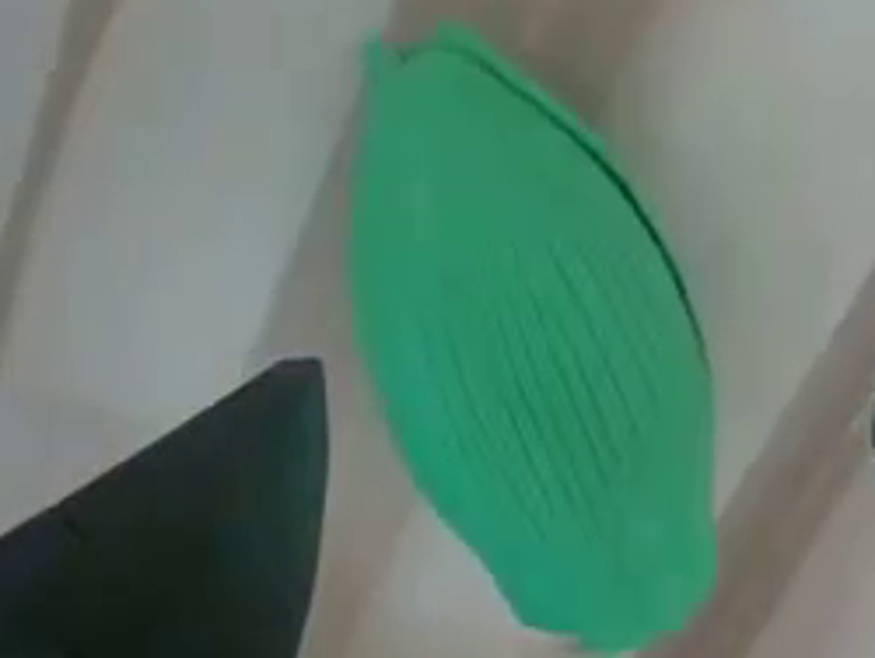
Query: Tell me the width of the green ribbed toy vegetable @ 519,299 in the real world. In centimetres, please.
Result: 4
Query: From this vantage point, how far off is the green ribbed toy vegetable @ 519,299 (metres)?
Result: 0.15
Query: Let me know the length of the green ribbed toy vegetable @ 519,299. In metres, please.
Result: 0.09
